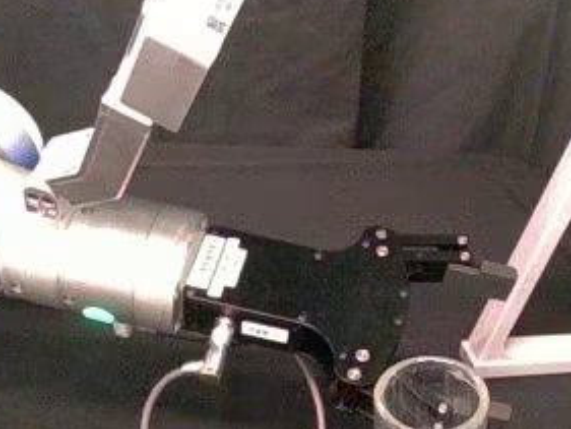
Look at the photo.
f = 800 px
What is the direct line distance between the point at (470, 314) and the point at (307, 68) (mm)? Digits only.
317
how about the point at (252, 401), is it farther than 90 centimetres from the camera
Nope
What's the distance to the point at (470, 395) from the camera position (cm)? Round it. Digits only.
12
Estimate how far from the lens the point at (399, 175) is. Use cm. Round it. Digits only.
77
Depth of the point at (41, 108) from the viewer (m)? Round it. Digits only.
0.79
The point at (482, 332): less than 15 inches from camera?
Nope
